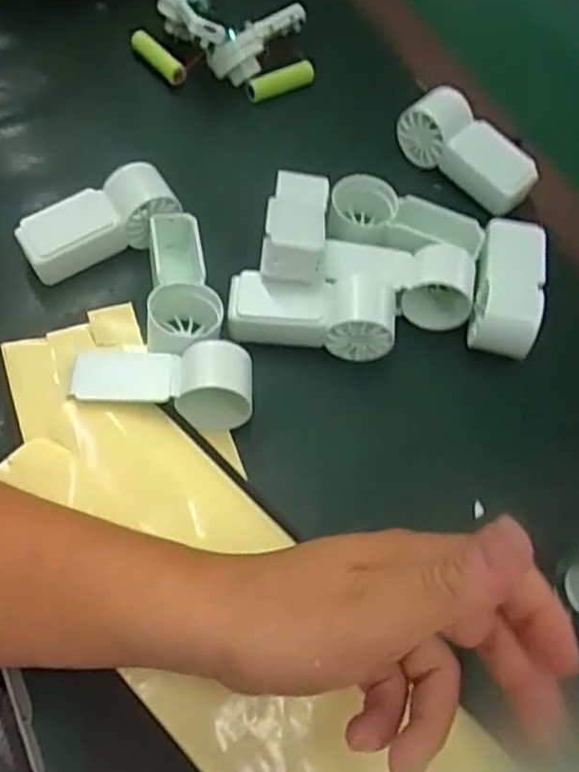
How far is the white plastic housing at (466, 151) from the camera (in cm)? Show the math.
Endpoints: (411, 104), (520, 204)
True span ~ 9.7 cm
Span in pixels = sqrt((520 - 411)**2 + (204 - 104)**2) = 148 px
Focal length ~ 700 px
Distance from the camera = focal length * true span / span in pixels = 700 * 9.7 / 148 = 45.9 cm
